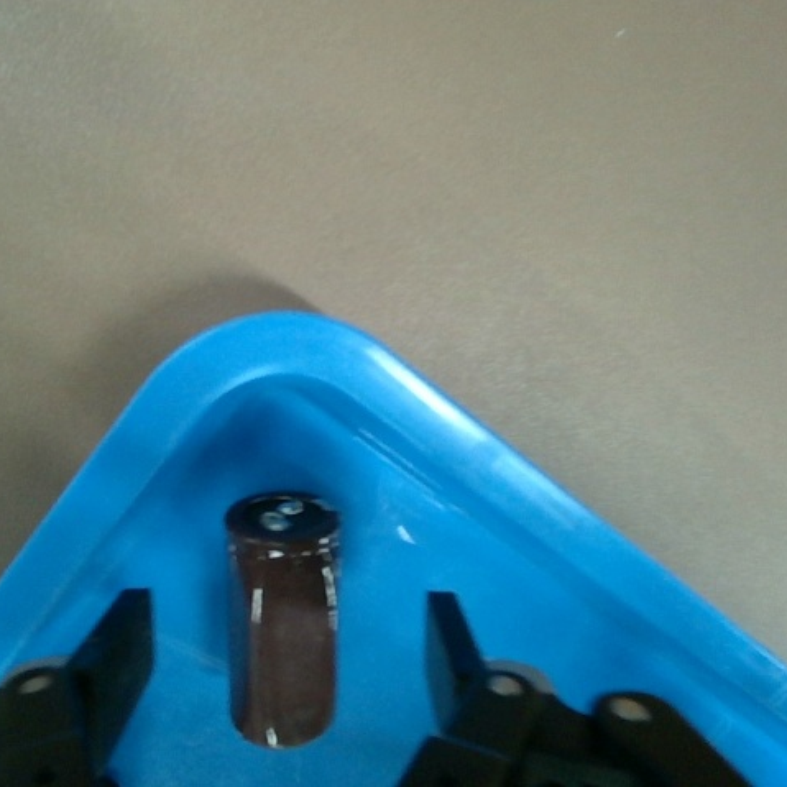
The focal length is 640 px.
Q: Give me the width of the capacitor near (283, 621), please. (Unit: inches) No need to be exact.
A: Around 1 in
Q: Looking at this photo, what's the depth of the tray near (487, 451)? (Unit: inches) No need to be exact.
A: Around 6 in
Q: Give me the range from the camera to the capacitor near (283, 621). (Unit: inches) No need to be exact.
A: Around 6 in
